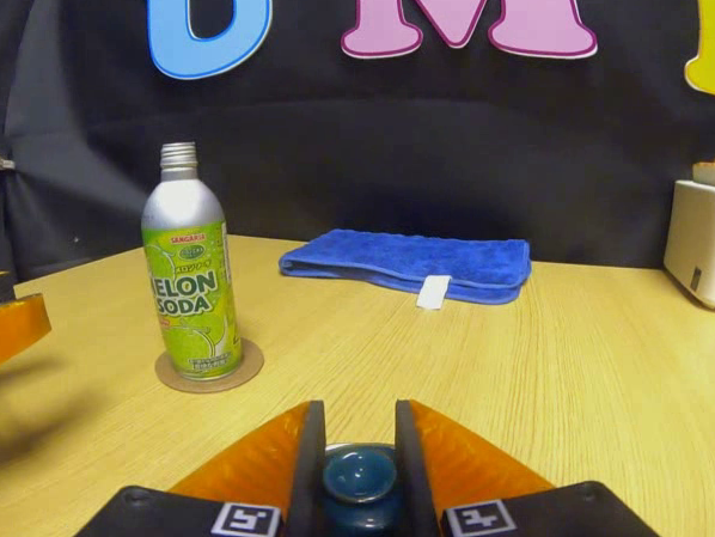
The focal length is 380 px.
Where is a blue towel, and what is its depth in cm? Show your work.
Position in the image: (384, 258)
Edge pixels: (281, 258), (528, 273)
Span in pixels = sqrt((528 - 281)**2 + (273 - 258)**2) = 247 px
True span ~ 37.5 cm
Distance = focal length * true span / span in pixels = 380 * 37.5 / 247 = 57.7 cm
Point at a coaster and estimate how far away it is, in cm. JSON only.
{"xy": [251, 364], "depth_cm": 31.7}
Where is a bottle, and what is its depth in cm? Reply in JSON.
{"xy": [182, 211], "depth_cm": 24.5}
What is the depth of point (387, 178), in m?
0.629
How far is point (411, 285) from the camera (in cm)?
50.8
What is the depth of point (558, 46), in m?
0.426
